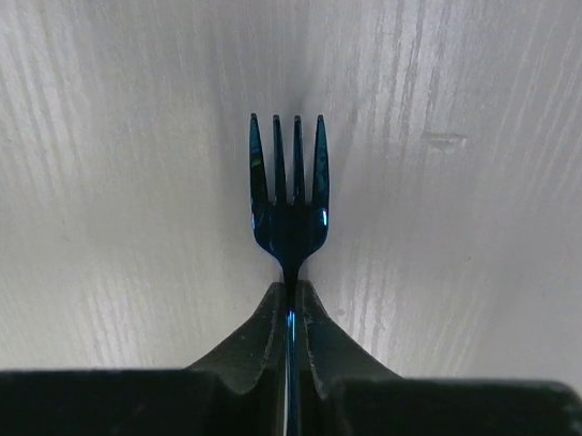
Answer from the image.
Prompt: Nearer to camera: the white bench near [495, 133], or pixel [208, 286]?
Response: The white bench near [495, 133]

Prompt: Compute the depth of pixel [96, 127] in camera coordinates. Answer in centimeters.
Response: ~12.1cm

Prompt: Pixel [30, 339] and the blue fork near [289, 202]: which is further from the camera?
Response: Pixel [30, 339]

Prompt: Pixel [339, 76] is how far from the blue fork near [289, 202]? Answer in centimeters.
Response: ~4.0cm

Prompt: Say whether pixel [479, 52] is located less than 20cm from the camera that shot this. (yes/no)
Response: Yes

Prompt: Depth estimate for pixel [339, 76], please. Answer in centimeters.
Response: ~11.4cm

